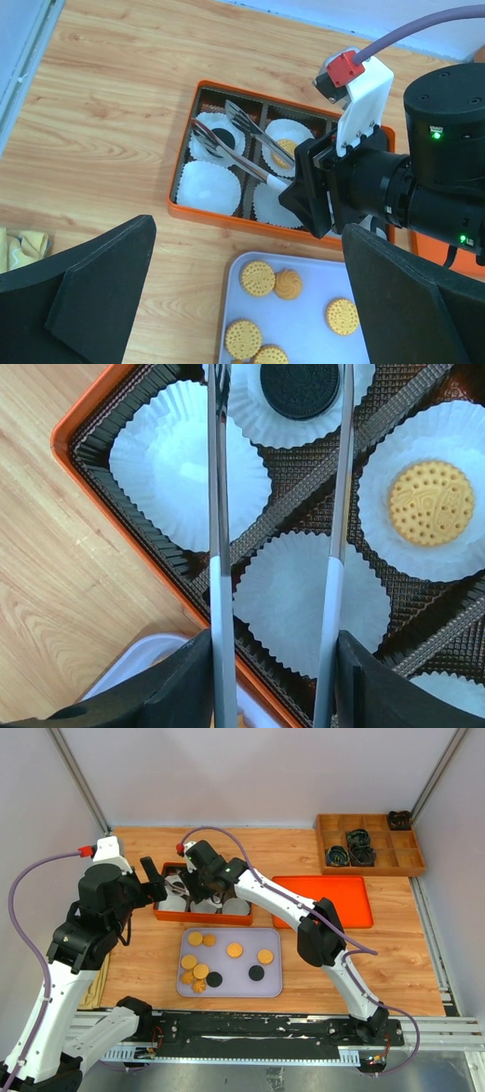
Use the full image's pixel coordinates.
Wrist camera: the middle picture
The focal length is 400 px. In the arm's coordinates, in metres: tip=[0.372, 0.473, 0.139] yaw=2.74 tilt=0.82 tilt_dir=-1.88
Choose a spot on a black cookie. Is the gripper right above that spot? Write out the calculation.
Black cookie: at (300, 384)
Spot straight below the gripper: (297, 610)
Gap right in the image ~ 0.001 m
Gap up in the image ~ 0.130 m
Image right, in the arm's axes = (cos(yaw), sin(yaw)) = (cos(2.74), sin(2.74)) = (-0.920, 0.391)
Image up, in the arm's axes = (-sin(yaw), cos(yaw)) = (-0.391, -0.920)
Move = gap right * image right + gap up * image up = 0.001 * (-0.920, 0.391) + 0.130 * (-0.391, -0.920) = (-0.052, -0.119) m
Target = tip + move = (0.372, 0.473) + (-0.052, -0.119) = (0.320, 0.354) m
Length of the move = sqrt((-0.052)**2 + (-0.119)**2) = 0.130 m
Lined up (within 0.02 m)? 0.130 >= 0.02, so no
